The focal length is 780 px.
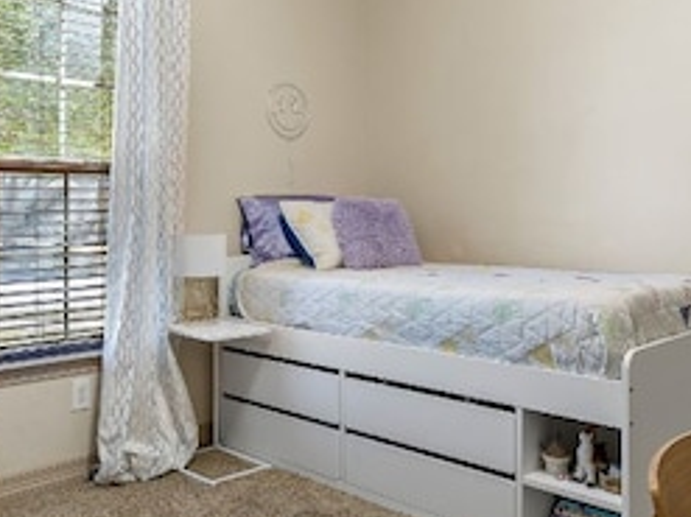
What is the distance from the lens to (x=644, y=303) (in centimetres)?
242

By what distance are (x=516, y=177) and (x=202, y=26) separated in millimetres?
1606

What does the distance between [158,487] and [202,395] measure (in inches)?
23.2

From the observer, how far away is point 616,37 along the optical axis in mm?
3264

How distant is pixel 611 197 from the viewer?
3.31 m

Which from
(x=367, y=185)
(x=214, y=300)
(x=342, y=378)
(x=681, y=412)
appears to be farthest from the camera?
(x=367, y=185)

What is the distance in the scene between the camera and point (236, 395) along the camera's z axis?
11.4 ft

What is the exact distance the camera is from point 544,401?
2389mm

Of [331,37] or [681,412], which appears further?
[331,37]

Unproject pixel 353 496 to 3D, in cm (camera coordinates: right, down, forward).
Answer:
(3, 87, 295)

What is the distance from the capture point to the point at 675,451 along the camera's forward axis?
1159mm

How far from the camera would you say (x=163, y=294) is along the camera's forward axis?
3254mm

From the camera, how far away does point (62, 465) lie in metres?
3.12

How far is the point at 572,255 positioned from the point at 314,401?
132 centimetres

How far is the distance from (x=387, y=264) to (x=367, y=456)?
95cm

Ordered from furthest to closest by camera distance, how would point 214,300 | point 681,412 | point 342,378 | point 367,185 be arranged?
point 367,185 → point 214,300 → point 342,378 → point 681,412

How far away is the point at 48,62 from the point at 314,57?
142cm

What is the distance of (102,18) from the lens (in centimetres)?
318

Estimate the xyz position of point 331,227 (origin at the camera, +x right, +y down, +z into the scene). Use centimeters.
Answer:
(-6, -15, 350)

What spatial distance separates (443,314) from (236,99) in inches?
63.1

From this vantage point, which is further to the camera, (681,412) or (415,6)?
(415,6)

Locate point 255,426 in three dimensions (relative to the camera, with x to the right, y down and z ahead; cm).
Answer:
(-38, 71, 338)
